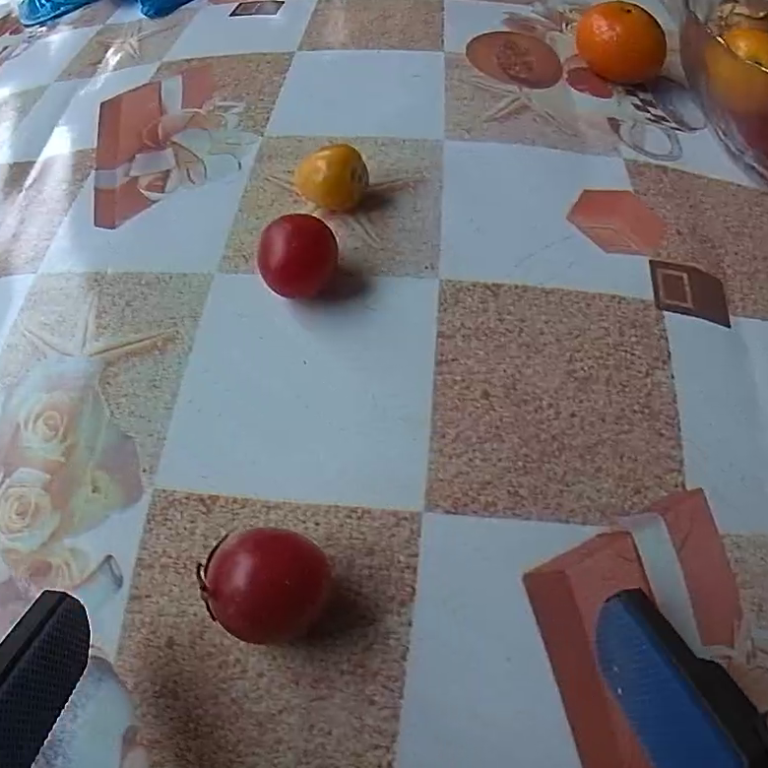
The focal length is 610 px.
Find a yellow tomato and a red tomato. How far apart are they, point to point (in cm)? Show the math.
Yellow tomato: pixel (332, 176), depth: about 16.4 cm
Red tomato: pixel (270, 585), depth: about 10.7 cm
Offset across the image: about 10.1 cm
Depth offset = 16.4 - 10.7 = 5.7 cm
Straight-line distance = sqrt(offset across the image^2 + depth offset^2) = sqrt(10.1^2 + 5.7^2) = 11.6 cm
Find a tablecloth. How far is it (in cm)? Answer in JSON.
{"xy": [553, 393], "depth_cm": 14.1}
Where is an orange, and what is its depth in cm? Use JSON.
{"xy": [619, 40], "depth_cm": 18.4}
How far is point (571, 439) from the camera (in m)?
0.135
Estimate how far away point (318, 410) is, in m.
0.144
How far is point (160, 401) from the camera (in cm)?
15.0
